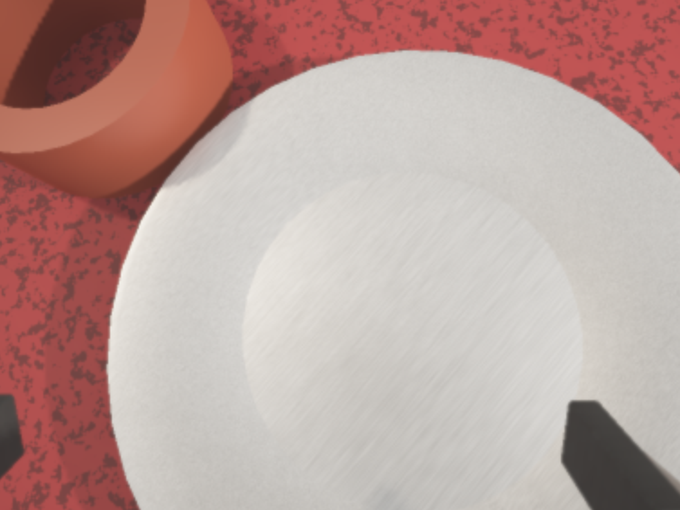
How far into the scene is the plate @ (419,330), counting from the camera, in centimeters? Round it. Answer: ~18 cm
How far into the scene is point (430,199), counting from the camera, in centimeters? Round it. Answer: ~19 cm
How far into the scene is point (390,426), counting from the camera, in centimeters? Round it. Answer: ~17 cm
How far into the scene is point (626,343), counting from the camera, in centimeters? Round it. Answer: ~17 cm
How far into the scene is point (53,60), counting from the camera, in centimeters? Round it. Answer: ~23 cm
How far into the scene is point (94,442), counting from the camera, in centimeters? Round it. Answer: ~19 cm
